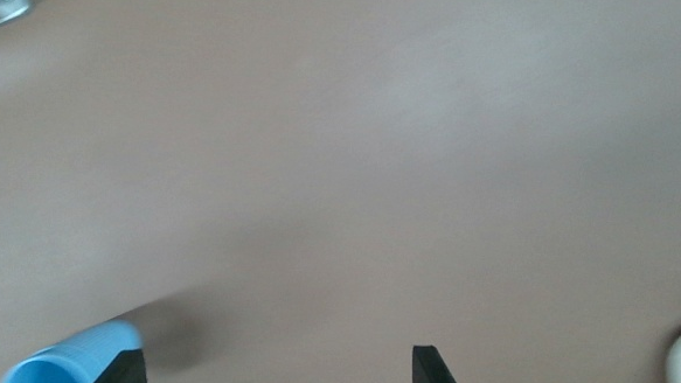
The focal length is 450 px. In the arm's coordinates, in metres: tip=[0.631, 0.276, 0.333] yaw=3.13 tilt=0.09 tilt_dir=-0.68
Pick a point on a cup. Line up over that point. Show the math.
Cup: at (44, 377)
Going straight down, the gripper lands at: (320, 227)
Offset right in the image: about -0.248 m
Offset up in the image: about -0.120 m
Image right, in the arm's axes = (cos(yaw), sin(yaw)) = (cos(3.13), sin(3.13)) = (-1.000, 0.012)
Image up, in the arm's axes = (-sin(yaw), cos(yaw)) = (-0.012, -1.000)
Move = offset right * image right + offset up * image up = -0.248 * (-1.000, 0.012) + (-0.120) * (-0.012, -1.000) = (0.249, 0.117) m
Target = tip + move = (0.631, 0.276) + (0.249, 0.117) = (0.880, 0.393) m
Distance to move = sqrt(0.249^2 + 0.117^2) = 0.275 m
Lined up to begin with (within 0.02 m)? 0.275 >= 0.02, so no
